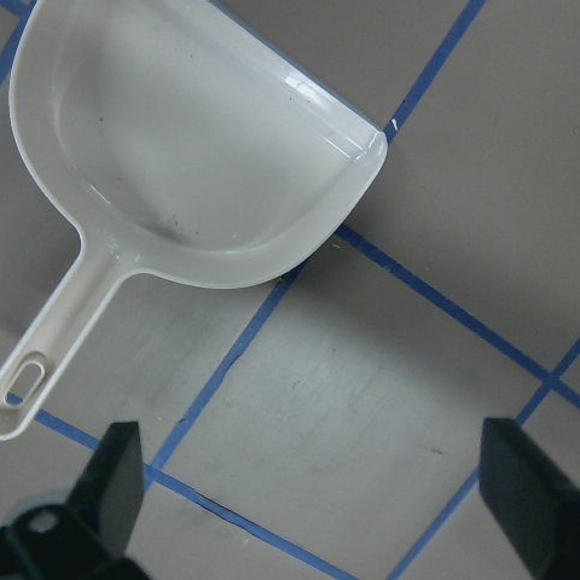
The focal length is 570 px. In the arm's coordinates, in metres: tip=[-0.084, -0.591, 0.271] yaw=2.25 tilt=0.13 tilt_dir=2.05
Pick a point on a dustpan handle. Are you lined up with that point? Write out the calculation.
Dustpan handle: at (68, 317)
Going straight down, the gripper lands at: (248, 264)
Offset right in the image ≈ -0.114 m
Offset up in the image ≈ -0.020 m
Image right, in the arm's axes = (cos(yaw), sin(yaw)) = (cos(2.25), sin(2.25)) = (-0.628, 0.778)
Image up, in the arm's axes = (-sin(yaw), cos(yaw)) = (-0.778, -0.628)
Move = offset right * image right + offset up * image up = -0.114 * (-0.628, 0.778) + (-0.020) * (-0.778, -0.628) = (0.087, -0.076) m
New position = tip + move = (-0.084, -0.591) + (0.087, -0.076) = (0.003, -0.667) m
Length of the move = sqrt(0.087^2 + (-0.076)^2) = 0.116 m
Lined up (within 0.02 m)? 0.116 >= 0.02, so no
